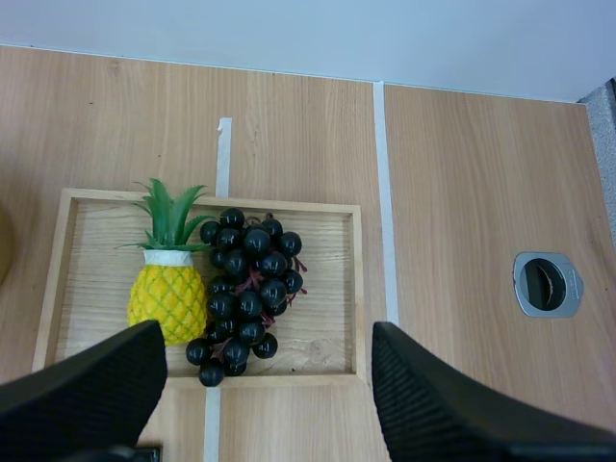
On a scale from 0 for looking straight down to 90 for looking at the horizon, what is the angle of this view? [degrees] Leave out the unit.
16

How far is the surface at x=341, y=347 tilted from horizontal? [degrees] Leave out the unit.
1

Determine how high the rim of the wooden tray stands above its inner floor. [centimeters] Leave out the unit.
1.6

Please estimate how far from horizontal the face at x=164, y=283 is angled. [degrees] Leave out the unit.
15

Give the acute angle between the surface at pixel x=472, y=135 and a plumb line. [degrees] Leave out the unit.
90

